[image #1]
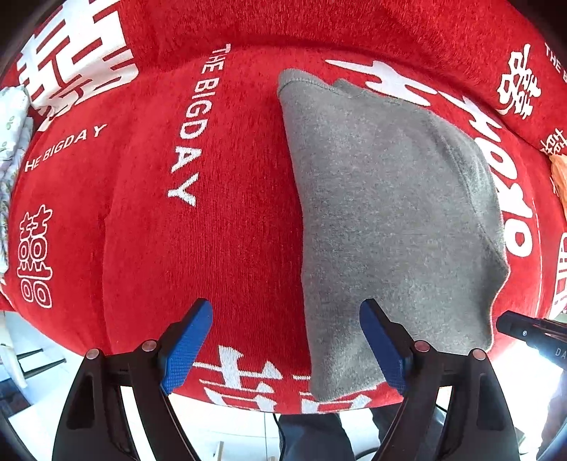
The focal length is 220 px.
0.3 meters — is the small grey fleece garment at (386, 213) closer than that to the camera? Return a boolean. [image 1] True
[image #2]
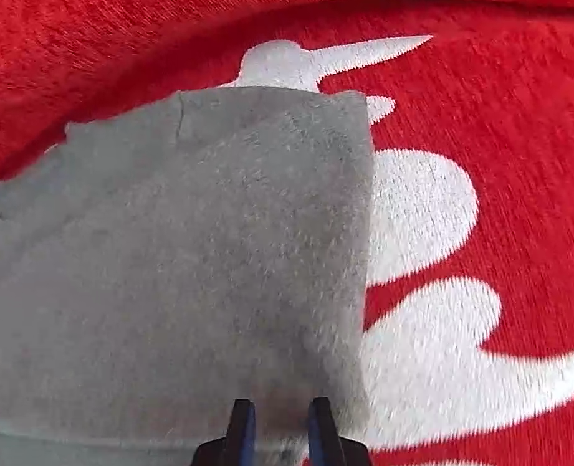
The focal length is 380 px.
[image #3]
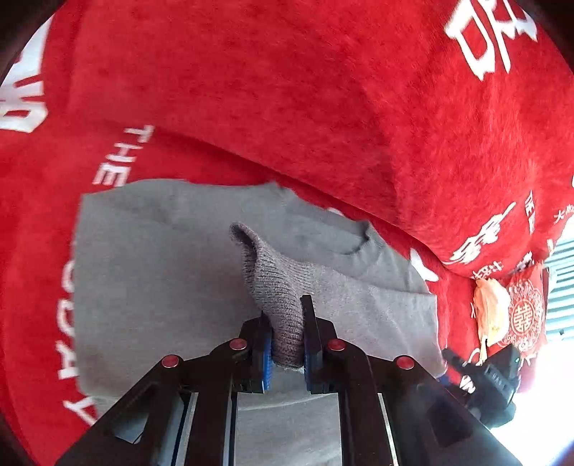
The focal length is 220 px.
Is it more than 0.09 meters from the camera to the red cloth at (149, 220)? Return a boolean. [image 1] True
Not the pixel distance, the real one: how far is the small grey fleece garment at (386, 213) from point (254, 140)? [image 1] Estimated: 0.146 meters.
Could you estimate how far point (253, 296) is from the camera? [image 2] 0.150 meters, roughly.
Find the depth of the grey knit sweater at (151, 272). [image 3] It's roughly 0.149 meters from the lens.
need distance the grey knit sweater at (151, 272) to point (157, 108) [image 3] My estimate is 0.153 meters.
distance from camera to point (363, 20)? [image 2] 0.217 meters from the camera.
